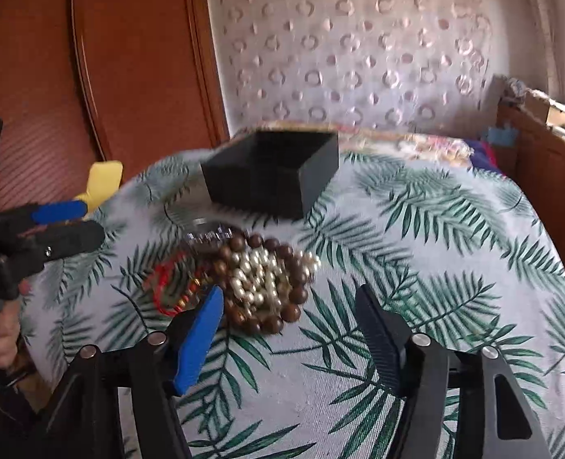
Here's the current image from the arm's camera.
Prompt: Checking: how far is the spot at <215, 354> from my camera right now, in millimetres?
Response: Estimated at 155 mm.

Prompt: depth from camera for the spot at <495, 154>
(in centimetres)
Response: I'd estimate 118.2 cm.

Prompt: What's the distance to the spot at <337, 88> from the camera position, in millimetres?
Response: Roughly 1809 mm.

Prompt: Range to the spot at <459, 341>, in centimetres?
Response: 12.9 cm from the camera.

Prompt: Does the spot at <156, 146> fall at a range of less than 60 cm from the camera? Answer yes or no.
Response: No

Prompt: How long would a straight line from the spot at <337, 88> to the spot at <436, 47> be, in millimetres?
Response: Around 930 mm.

